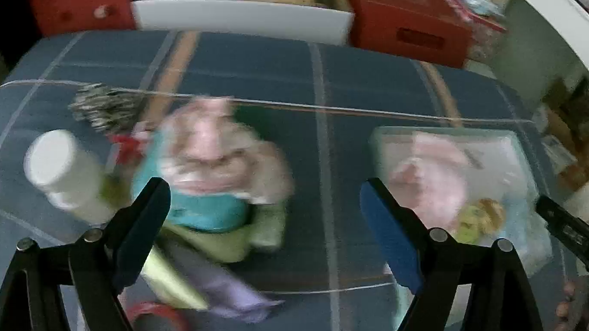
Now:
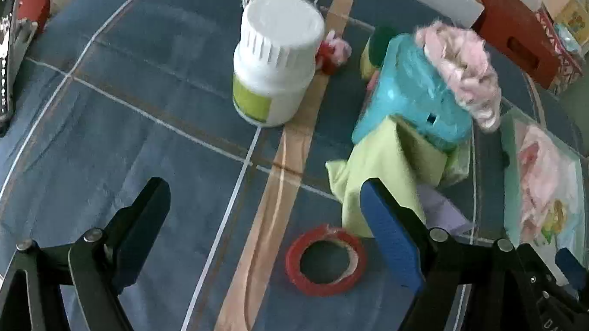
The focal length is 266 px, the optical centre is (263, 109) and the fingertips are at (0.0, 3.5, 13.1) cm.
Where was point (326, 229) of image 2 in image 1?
[144, 306]
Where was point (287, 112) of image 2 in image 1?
[104, 213]
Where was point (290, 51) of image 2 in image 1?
[51, 185]
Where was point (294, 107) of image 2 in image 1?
[107, 208]
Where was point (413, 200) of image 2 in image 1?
[183, 289]
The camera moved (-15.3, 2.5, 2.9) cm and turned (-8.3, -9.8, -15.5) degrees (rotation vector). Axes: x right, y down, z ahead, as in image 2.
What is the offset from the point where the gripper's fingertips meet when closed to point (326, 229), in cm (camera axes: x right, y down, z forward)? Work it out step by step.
Same point in image 1: (144, 306)
Lens distortion: too large to triangulate
Estimated depth ≈ 17.5 cm
Right of the camera ≈ 4.6 cm
Down from the camera ≈ 8.7 cm
Offset = (right, down, depth) - fingertips = (4.6, 8.7, 17.5) - (0.0, 3.5, 13.1) = (4.6, 5.2, 4.4) cm
Between the fingers? no
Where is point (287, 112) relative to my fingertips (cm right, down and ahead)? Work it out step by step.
Same point in image 1: (104, 213)
Lens distortion: too large to triangulate
Estimated depth ≈ 20.9 cm
Right of the camera = (x - centre x) * depth / focal length = (287 - 263) * 20.9 / 266 = 1.9 cm
Down from the camera = (y - centre y) * depth / focal length = (112 - 109) * 20.9 / 266 = 0.2 cm
Offset = (right, down, depth) - fingertips = (1.9, 0.2, 20.9) - (0.0, 3.5, 13.1) = (1.9, -3.3, 7.8) cm
Between the fingers? no
